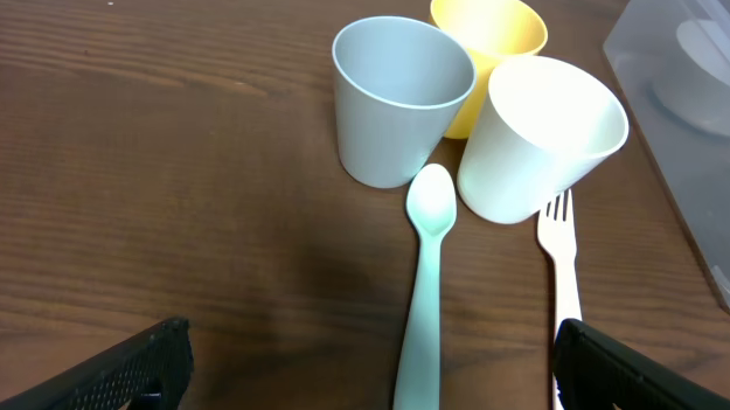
How far into the scene is the spot at (489,166), counting from the camera?
21.3 cm
Which would the camera see as farther away: the spot at (713,172) or the spot at (603,131)?
the spot at (713,172)
Please report the distance between the lens and the spot at (105,115).
25.7 cm
For this image, is the spot at (604,143) less than 30 cm away from the camera?
yes
Less than 26 cm between the lens and the spot at (56,298)?
yes
How far off is the spot at (193,279) from whoever took this picture?
20.4 cm
From the spot at (56,298), how far is the spot at (489,166)?
23.7 cm
